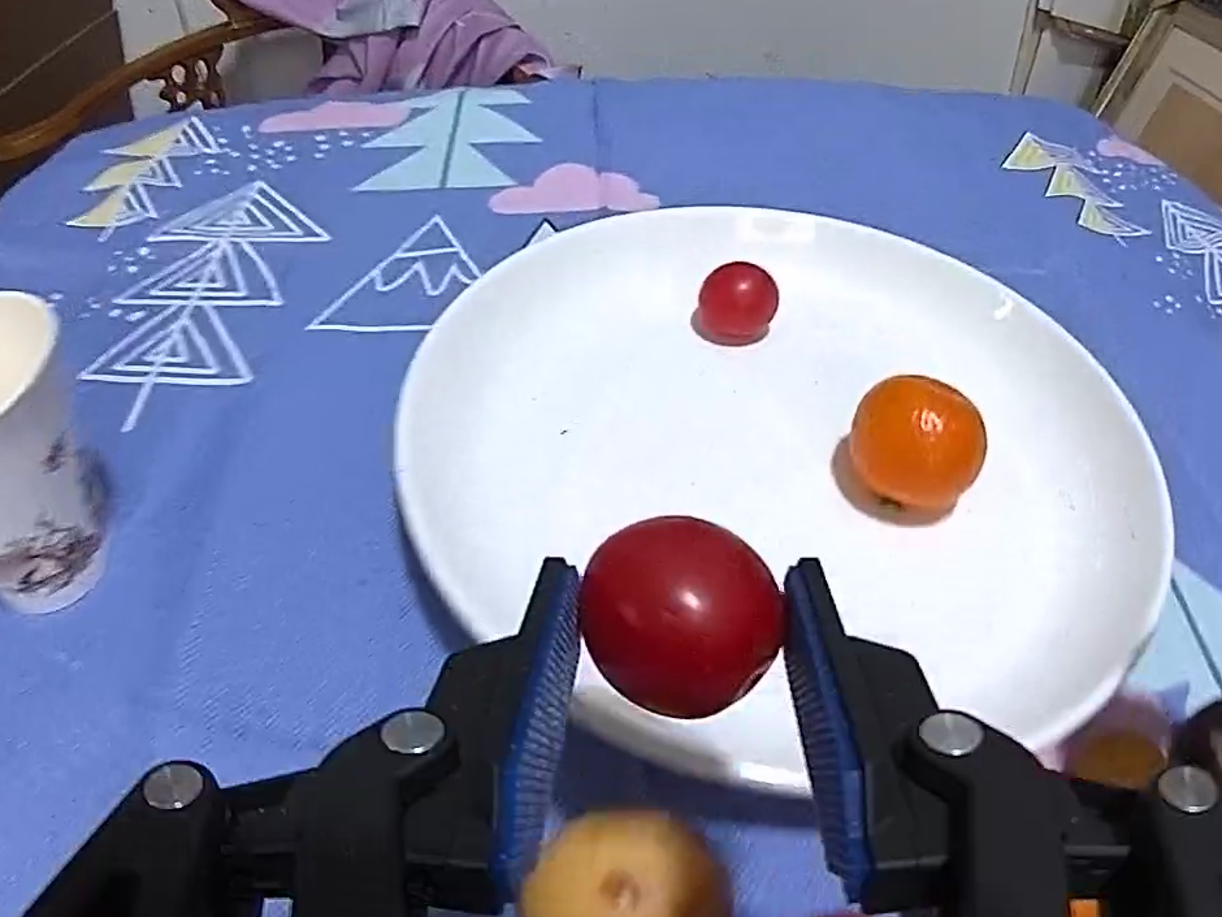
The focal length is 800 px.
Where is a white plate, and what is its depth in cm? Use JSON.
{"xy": [563, 406], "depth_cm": 28.1}
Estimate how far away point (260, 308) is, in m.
0.317
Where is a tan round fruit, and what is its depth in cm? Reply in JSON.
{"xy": [628, 899], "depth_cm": 13.5}
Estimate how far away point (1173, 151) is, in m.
1.200
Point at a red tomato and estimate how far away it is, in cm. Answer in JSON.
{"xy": [679, 606], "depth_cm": 11.0}
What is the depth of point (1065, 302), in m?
0.391
